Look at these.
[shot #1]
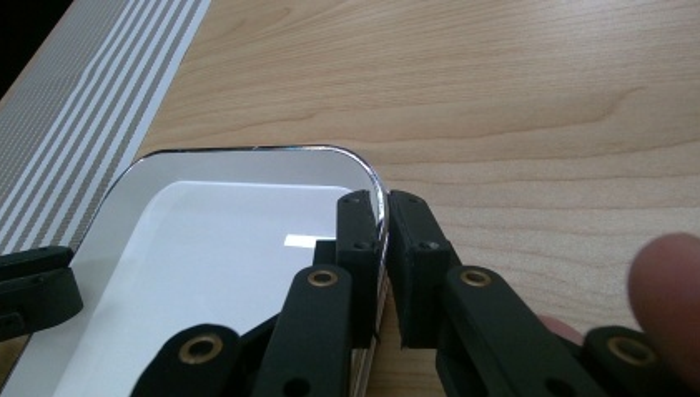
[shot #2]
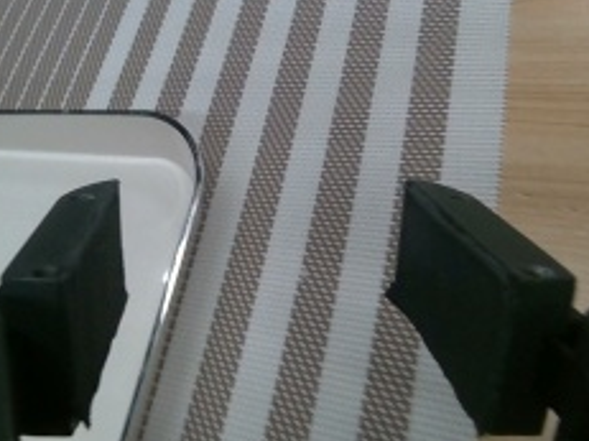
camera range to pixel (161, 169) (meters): 0.187
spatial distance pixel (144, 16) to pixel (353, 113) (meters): 0.107
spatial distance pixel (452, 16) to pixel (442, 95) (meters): 0.030
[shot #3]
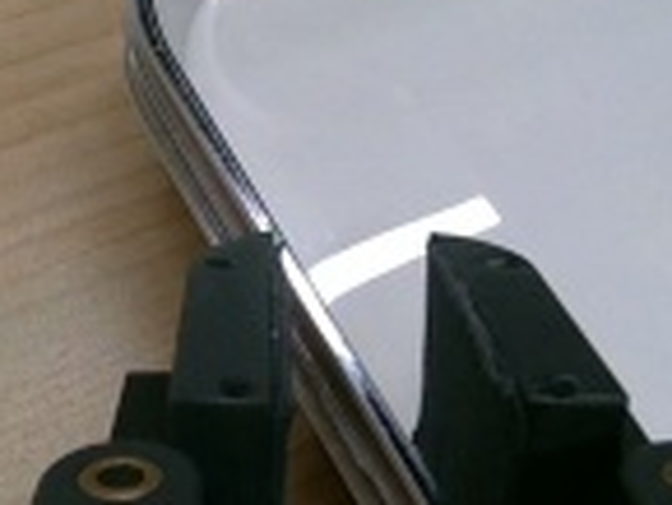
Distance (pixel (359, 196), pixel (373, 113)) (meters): 0.016
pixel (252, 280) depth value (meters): 0.085
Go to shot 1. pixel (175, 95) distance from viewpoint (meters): 0.260
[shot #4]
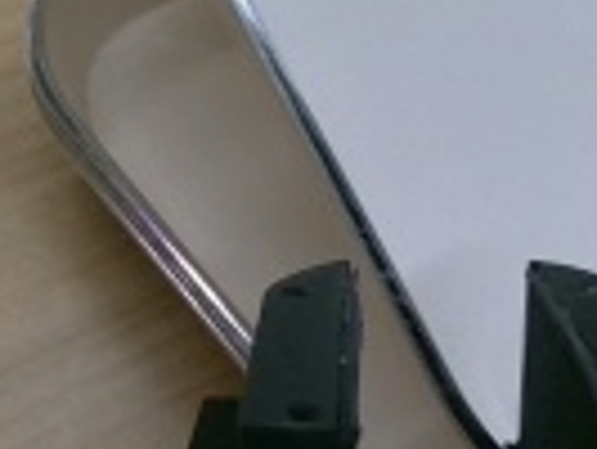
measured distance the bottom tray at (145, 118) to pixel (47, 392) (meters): 0.050
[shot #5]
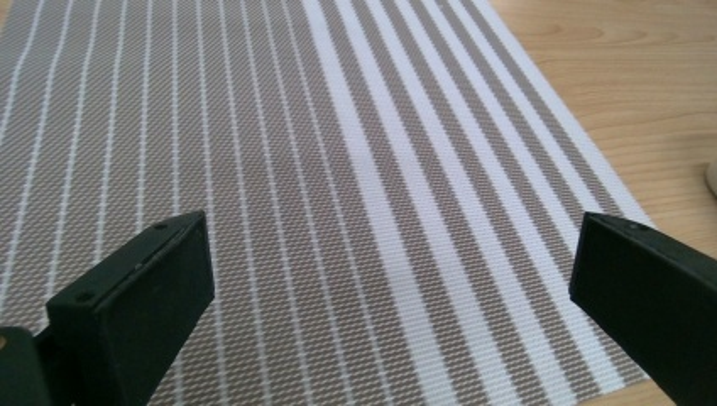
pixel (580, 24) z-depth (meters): 0.301
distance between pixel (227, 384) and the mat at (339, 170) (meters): 0.096
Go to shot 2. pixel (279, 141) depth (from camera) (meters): 0.179
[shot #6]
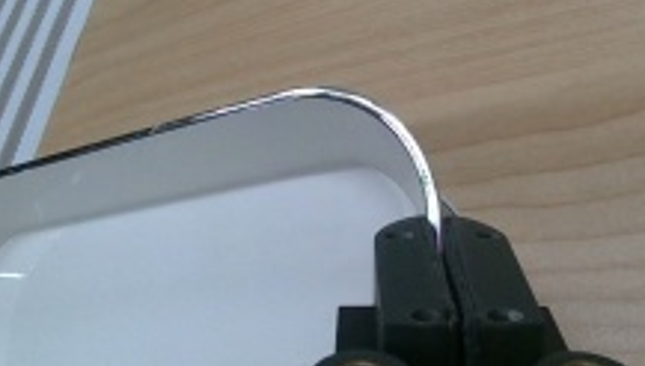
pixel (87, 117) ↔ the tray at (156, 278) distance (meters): 0.123
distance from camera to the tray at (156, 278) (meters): 0.178
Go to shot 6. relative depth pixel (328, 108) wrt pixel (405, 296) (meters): 0.065
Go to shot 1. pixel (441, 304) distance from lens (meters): 0.073
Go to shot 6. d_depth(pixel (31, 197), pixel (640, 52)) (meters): 0.034
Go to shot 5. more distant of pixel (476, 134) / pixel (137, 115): pixel (476, 134)
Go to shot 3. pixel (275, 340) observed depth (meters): 0.079
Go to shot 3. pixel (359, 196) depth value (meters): 0.136
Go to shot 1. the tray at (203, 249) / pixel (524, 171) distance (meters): 0.140
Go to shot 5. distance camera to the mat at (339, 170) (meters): 0.169
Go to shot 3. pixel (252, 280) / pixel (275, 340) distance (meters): 0.008
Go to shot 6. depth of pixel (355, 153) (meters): 0.159
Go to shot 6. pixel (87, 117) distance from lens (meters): 0.277
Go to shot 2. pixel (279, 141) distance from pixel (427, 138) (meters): 0.045
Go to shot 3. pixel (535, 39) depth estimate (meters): 0.165
